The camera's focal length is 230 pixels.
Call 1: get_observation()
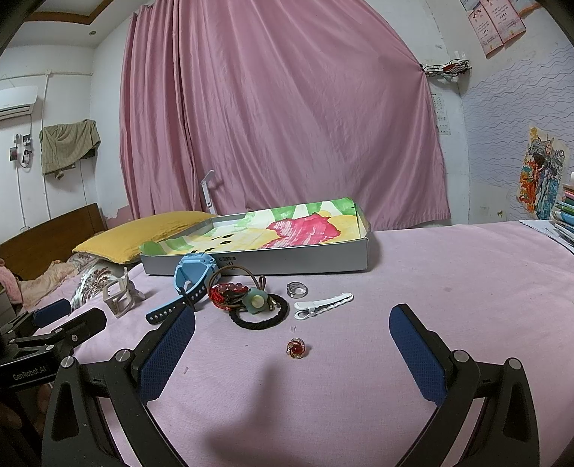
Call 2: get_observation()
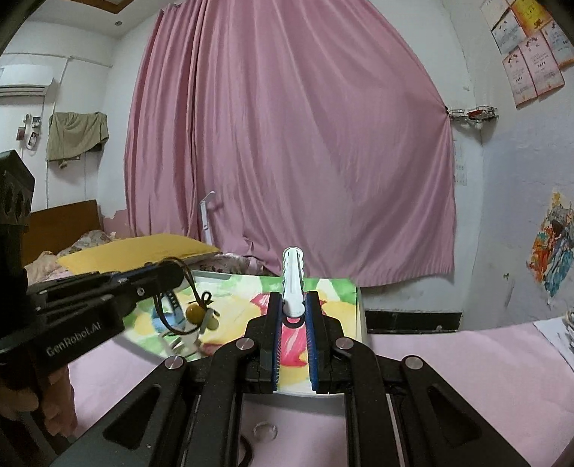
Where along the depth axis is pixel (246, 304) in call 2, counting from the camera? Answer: 0.385m
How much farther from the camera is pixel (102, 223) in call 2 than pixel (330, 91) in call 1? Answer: 0.914m
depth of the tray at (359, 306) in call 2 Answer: 0.328m
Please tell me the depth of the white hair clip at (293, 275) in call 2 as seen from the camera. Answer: 0.139m
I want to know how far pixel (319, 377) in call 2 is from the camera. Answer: 0.066m
